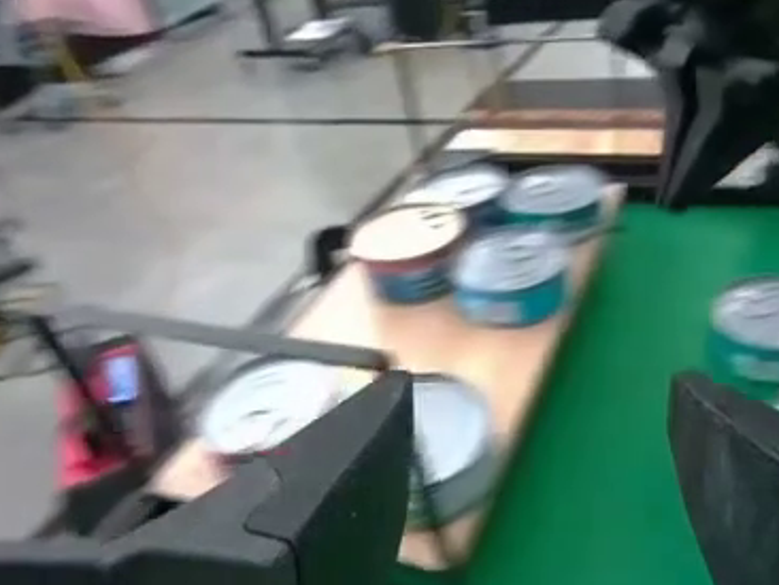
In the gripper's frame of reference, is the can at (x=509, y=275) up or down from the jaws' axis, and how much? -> down by 4.1 in
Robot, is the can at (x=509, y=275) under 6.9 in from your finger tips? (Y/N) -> N
